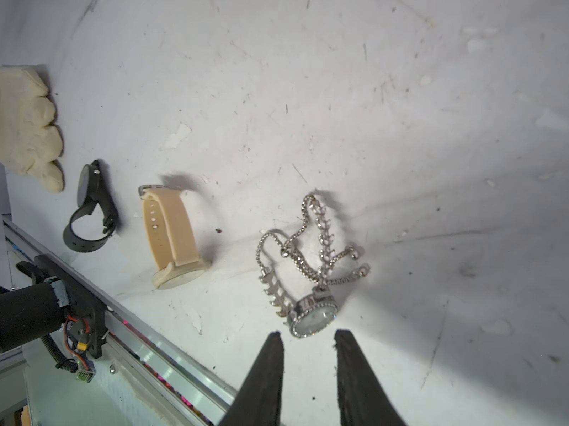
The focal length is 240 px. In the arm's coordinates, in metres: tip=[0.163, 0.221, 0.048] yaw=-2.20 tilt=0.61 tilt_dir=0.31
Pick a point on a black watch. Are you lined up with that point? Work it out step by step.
Black watch: pixel (92, 192)
Spot straight below the gripper: (332, 316)
Offset right in the picture ≈ -0.241 m
Offset up in the picture ≈ 0.047 m
Picture right, in the arm's axes = (cos(yaw), sin(yaw)) = (cos(-2.20), sin(-2.20)) = (-0.589, -0.808)
Picture up, in the arm's axes = (-sin(yaw), cos(yaw)) = (0.808, -0.589)
Move = offset right × picture right + offset up × picture up = -0.241 × (-0.589, -0.808) + 0.047 × (0.808, -0.589) = (0.180, 0.167) m
Goal = tip + move = (0.163, 0.221) + (0.180, 0.167) = (0.343, 0.388) m
Length of the move = √(0.180² + 0.167²) = 0.246 m
Lined up (within 0.02 m)? 0.246 ≥ 0.02, so no
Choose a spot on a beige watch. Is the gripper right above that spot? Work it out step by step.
Beige watch: pixel (180, 262)
Spot straight below the gripper: (332, 316)
Offset right in the picture ≈ -0.093 m
Offset up in the picture ≈ 0.014 m
Picture right, in the arm's axes = (cos(yaw), sin(yaw)) = (cos(-2.20), sin(-2.20)) = (-0.589, -0.808)
Picture up, in the arm's axes = (-sin(yaw), cos(yaw)) = (0.808, -0.589)
Move = offset right × picture right + offset up × picture up = -0.093 × (-0.589, -0.808) + 0.014 × (0.808, -0.589) = (0.066, 0.067) m
Goal = tip + move = (0.163, 0.221) + (0.066, 0.067) = (0.229, 0.288) m
Length of the move = √(0.066² + 0.067²) = 0.094 m
Lined up (within 0.02 m)? 0.094 ≥ 0.02, so no
